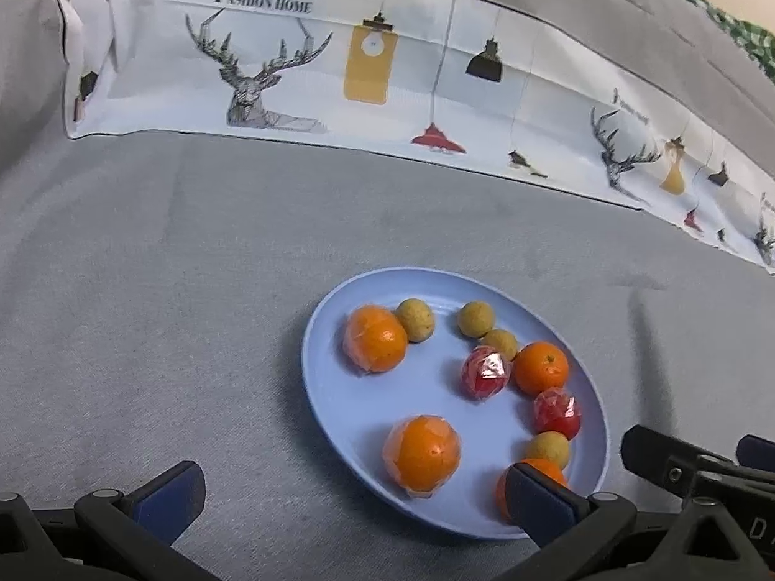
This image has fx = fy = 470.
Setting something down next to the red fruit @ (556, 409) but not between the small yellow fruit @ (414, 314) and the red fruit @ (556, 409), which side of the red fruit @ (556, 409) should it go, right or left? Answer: Right
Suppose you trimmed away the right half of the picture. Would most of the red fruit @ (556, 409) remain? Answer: No
